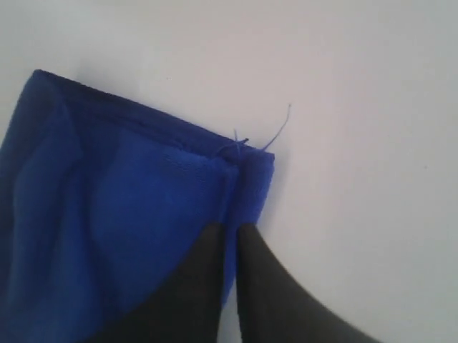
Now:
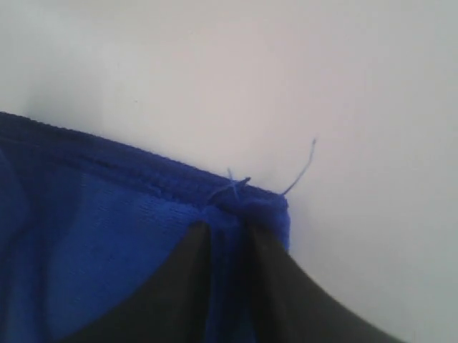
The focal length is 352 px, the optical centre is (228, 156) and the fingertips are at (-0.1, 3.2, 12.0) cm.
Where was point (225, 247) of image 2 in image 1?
[226, 187]
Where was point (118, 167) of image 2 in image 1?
[150, 126]
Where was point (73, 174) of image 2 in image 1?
[115, 129]
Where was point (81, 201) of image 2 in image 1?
[121, 147]
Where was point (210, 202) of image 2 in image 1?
[218, 154]
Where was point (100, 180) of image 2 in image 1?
[136, 132]
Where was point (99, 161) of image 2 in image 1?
[135, 120]
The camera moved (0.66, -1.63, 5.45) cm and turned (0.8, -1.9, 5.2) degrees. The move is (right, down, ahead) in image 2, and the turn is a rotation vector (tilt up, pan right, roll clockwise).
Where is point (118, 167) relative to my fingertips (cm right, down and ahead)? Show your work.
In image 1: (150, 126)
Lens distortion: small
With the camera's turn undone = (150, 126) rotated by (-0.8, 1.9, -5.2) degrees = (160, 138)
Parallax in x = 160 - 118 = 42 px
Pixels from centre = 160 - 228 = -68 px
Depth = (focal length * move right - pixels from centre * move ahead) / parallax = (352 * 0.66 - (-68) * 5.45) / 42 = (232.32 - (-370.6)) / 42 = 602.92 / 42 = 14.4 cm
Right of the camera = (x - centre x) * depth / focal length = (118 - 228) * 14.4 / 352 = -4.5 cm
Down from the camera = (y - centre y) * depth / focal length = (167 - 156) * 14.4 / 352 = 0.5 cm
Offset = (right, down, depth) - fingertips = (-4.5, 0.5, 14.4) - (-0.1, 3.2, 12.0) = (-4.4, -2.7, 2.4) cm
Between the fingers? no
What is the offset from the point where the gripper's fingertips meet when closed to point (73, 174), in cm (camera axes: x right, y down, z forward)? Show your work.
In image 1: (115, 129)
Lens distortion: small
With the camera's turn undone = (115, 129) rotated by (-0.8, 1.9, -5.2) degrees = (126, 144)
Parallax in x = 126 - 73 = 53 px
Pixels from centre = 126 - 228 = -102 px
Depth = (focal length * move right - pixels from centre * move ahead) / parallax = (352 * 0.66 - (-102) * 5.45) / 53 = (232.32 - (-555.9)) / 53 = 788.22 / 53 = 14.9 cm
Right of the camera = (x - centre x) * depth / focal length = (73 - 228) * 14.9 / 352 = -6.6 cm
Down from the camera = (y - centre y) * depth / focal length = (174 - 156) * 14.9 / 352 = 0.8 cm
Offset = (right, down, depth) - fingertips = (-6.6, 0.8, 14.9) - (-0.1, 3.2, 12.0) = (-6.5, -2.4, 2.9) cm
Between the fingers? no
